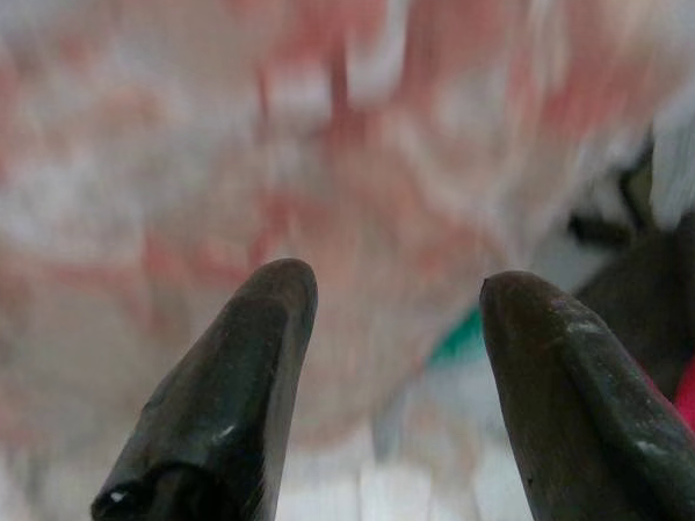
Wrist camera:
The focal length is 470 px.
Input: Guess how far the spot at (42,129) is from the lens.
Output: 207 millimetres
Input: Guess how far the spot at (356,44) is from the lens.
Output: 193 millimetres
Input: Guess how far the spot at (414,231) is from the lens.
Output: 298 millimetres
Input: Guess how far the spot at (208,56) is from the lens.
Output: 189 millimetres
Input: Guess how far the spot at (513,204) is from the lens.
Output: 289 millimetres
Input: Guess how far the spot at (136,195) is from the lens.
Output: 244 millimetres
